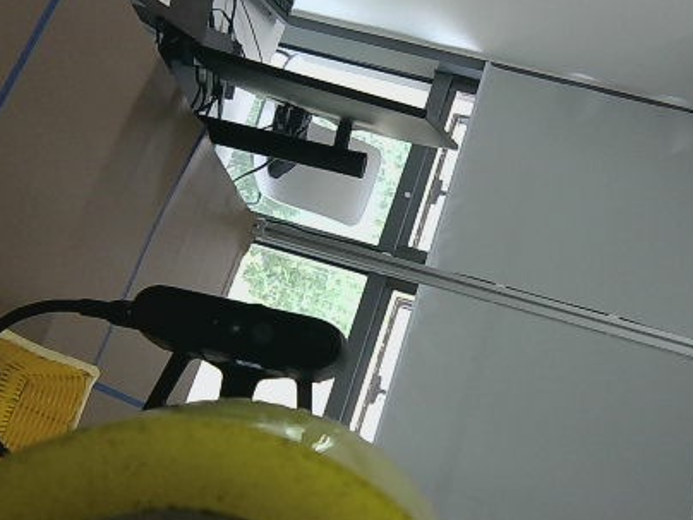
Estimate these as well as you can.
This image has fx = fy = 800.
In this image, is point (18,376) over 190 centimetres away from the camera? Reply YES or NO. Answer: NO
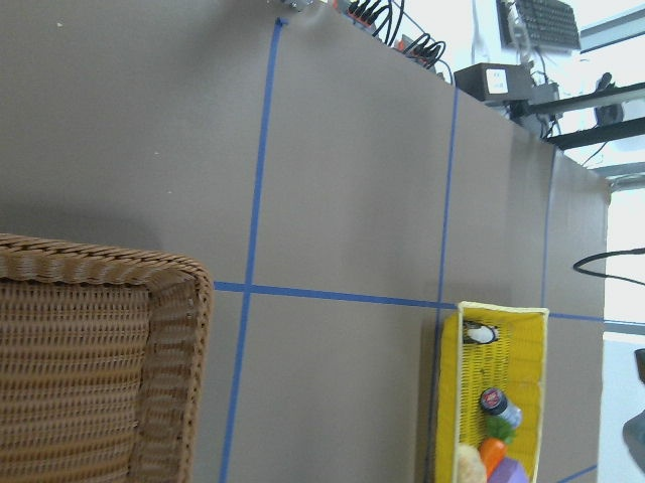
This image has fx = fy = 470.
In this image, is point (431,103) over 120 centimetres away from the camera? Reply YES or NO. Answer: NO
